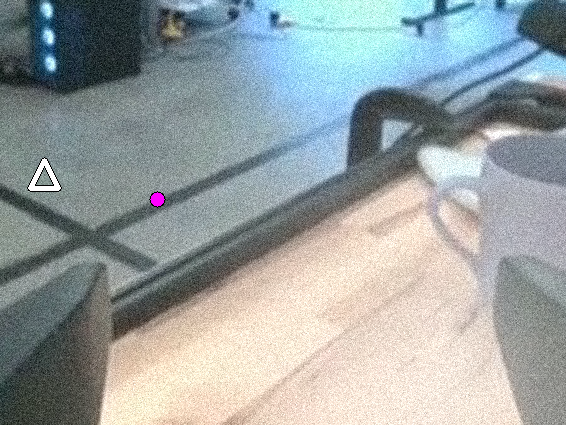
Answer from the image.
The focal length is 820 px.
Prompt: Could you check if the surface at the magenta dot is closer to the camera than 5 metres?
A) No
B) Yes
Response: B

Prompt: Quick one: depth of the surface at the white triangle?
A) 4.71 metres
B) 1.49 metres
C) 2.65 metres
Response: C

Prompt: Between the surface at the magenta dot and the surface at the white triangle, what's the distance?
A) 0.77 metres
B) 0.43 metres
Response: B

